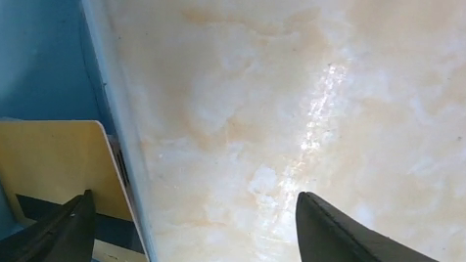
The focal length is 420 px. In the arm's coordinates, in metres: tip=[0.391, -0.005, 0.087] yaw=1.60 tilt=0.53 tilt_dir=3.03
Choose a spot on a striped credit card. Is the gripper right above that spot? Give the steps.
Striped credit card: pixel (58, 168)
Going straight down, the gripper lands at: (184, 139)
Offset right in the image ≈ -0.051 m
Offset up in the image ≈ 0.006 m (as if seen from straight overhead; perspective puts the point's pixel below the landing spot)
Image right, in the arm's axes = (cos(yaw), sin(yaw)) = (cos(1.60), sin(1.60)) = (-0.029, 1.000)
Image up, in the arm's axes = (-sin(yaw), cos(yaw)) = (-1.000, -0.029)
Move = offset right × image right + offset up × image up = -0.051 × (-0.029, 1.000) + 0.006 × (-1.000, -0.029) = (-0.005, -0.051) m
Goal = tip + move = (0.391, -0.005) + (-0.005, -0.051) = (0.386, -0.056) m
Length of the move = √((-0.005)² + (-0.051)²) = 0.051 m
Lined up (within 0.02 m)? 0.051 ≥ 0.02, so no
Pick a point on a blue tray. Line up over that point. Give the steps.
Blue tray: pixel (10, 21)
Going straight down, the gripper lands at: (184, 139)
Offset right in the image ≈ -0.077 m
Offset up in the image ≈ 0.057 m
Image right, in the arm's axes = (cos(yaw), sin(yaw)) = (cos(1.60), sin(1.60)) = (-0.029, 1.000)
Image up, in the arm's axes = (-sin(yaw), cos(yaw)) = (-1.000, -0.029)
Move = offset right × image right + offset up × image up = -0.077 × (-0.029, 1.000) + 0.057 × (-1.000, -0.029) = (-0.055, -0.079) m
Goal = tip + move = (0.391, -0.005) + (-0.055, -0.079) = (0.336, -0.084) m
Length of the move = √((-0.055)² + (-0.079)²) = 0.096 m
Lined up to begin with (within 0.02 m)? 0.096 ≥ 0.02, so no
